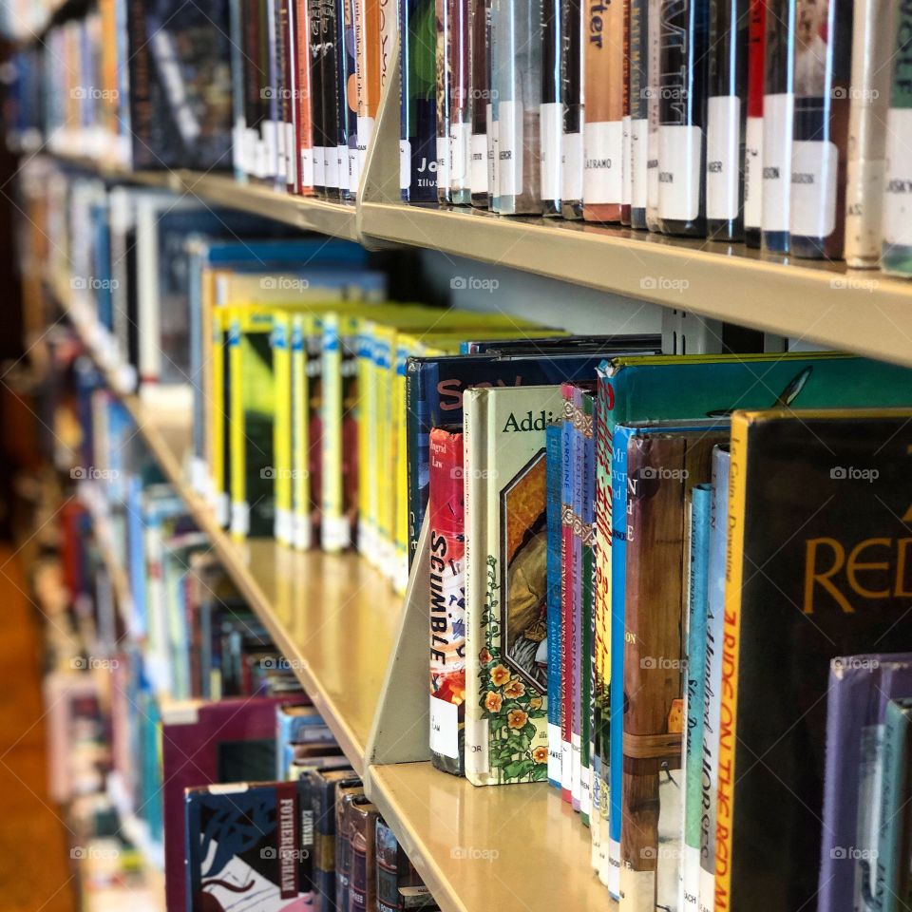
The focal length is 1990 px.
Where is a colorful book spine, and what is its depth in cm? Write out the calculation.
Location: (554, 602)
Edge pixels: (554, 426), (557, 788)
Size in pixels = √((557 − 554)² + (788 − 426)²) = 362 px
Actual size ≈ 20.0 cm
Distance from the camera = focal length × actual size / size in pixels = 1990 × 20.0 / 362 = 109.9 cm
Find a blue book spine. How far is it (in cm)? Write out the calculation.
Location: (616, 654)
Edge pixels: (616, 897), (619, 429)
Size in pixels = √((619 − 616)² + (897 − 429)²) = 468 px
Actual size ≈ 23.0 cm
Distance from the camera = focal length × actual size / size in pixels = 1990 × 23.0 / 468 = 97.8 cm
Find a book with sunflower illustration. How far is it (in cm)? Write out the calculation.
Location: (506, 582)
Edge pixels: (506, 389), (506, 782)
Size in pixels = 782 − 389 = 393 px
Actual size ≈ 22.1 cm
Distance from the camera = focal length × actual size / size in pixels = 1990 × 22.1 / 393 = 111.9 cm
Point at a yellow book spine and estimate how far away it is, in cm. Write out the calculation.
Location: (283, 427)
Edge pixels: (281, 313), (283, 542)
Size in pixels = √((283 − 281)² + (542 − 313)²) = 229 px
Actual size ≈ 19.7 cm
Distance from the camera = focal length × actual size / size in pixels = 1990 × 19.7 / 229 = 171.2 cm
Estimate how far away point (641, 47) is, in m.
0.940
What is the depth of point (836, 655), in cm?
87.7
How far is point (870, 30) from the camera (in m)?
0.799
